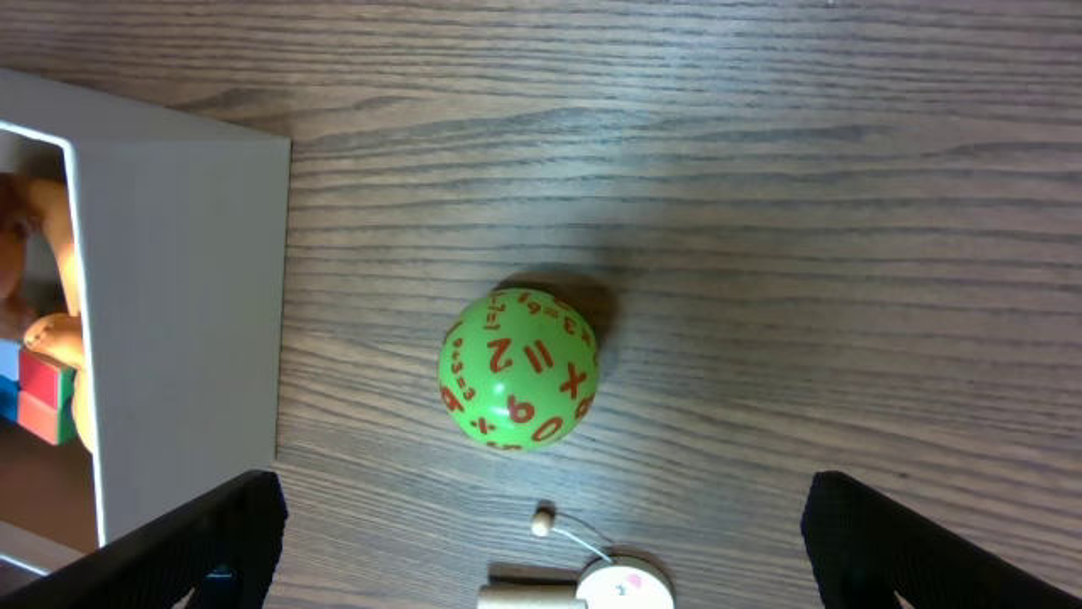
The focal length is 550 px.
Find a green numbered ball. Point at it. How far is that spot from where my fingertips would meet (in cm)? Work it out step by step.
Where the fingertips would meet: pixel (535, 503), depth ≈ 9.5 cm
Green numbered ball: pixel (519, 344), depth ≈ 19.7 cm
Forward = object depth − fingertip depth = 19.7 − 9.5 = 10.2 cm
Right of the fingertips ≈ -0.6 cm
Down from the fingertips ≈ -2.0 cm
Total distance = √(forward² + right² + down²) = √(10.2² + (-0.6)² + (-2.0)²) = 10.4 cm
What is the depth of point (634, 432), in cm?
26.1
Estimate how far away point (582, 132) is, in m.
0.23
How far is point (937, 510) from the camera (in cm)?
23.9
